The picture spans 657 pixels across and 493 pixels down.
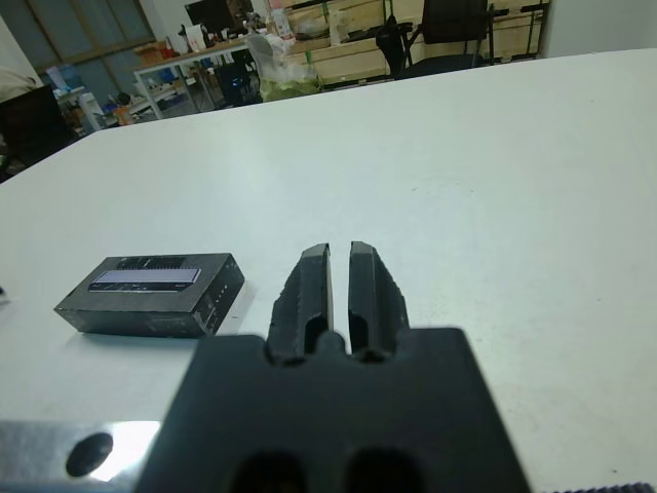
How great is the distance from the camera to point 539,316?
0.159m

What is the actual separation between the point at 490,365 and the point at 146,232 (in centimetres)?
33.1

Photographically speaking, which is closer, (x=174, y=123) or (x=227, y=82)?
(x=174, y=123)

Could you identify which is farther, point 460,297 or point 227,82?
point 227,82

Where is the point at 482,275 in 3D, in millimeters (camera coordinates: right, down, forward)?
(88, 8, 187)

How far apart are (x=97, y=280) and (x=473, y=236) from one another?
0.899 feet

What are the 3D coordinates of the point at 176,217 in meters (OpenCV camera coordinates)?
(-0.176, -0.050, 0.328)

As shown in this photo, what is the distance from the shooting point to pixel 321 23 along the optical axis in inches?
98.44

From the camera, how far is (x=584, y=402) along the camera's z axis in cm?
12.6

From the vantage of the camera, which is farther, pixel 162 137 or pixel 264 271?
pixel 162 137

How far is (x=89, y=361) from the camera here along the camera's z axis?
19.6 centimetres

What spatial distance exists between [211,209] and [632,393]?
0.350m

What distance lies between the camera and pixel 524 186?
9.75 inches

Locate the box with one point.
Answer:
[154, 304]

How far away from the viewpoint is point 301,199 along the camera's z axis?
30.3cm

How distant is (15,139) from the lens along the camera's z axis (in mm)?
1521

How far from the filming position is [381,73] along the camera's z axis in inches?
90.56

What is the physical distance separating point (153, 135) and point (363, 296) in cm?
71.8
